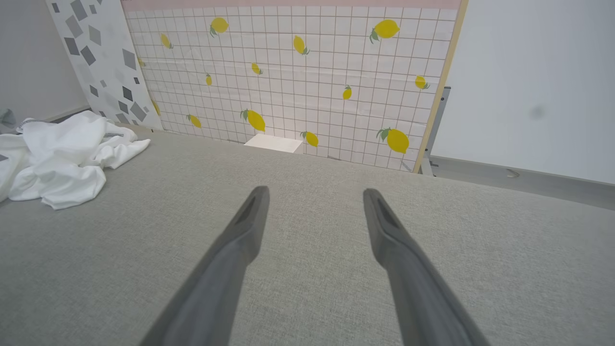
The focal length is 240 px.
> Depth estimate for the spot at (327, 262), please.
About 25.0 centimeters from the camera.
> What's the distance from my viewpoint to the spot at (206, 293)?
Somewhere near 6.4 centimeters.
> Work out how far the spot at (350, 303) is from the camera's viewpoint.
It's 21.7 centimeters away.
